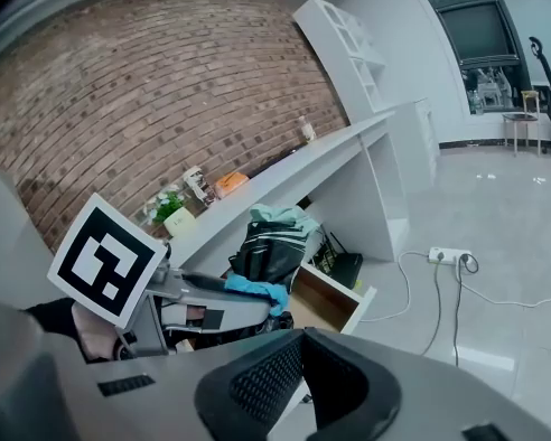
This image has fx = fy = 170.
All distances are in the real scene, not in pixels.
The distance from the point at (341, 158) to the point at (407, 148) is 1.048 m.
The distance between the lens and the point at (307, 340) is 0.085 m.
The vector from the point at (307, 340) to the point at (360, 313) has a length of 0.150 m.
The point at (341, 158) has a depth from the camera of 0.516 m.
The distance from the camera to the point at (178, 174) is 0.760 m.
The z-distance from the camera to the point at (407, 148) is 1.062 m.
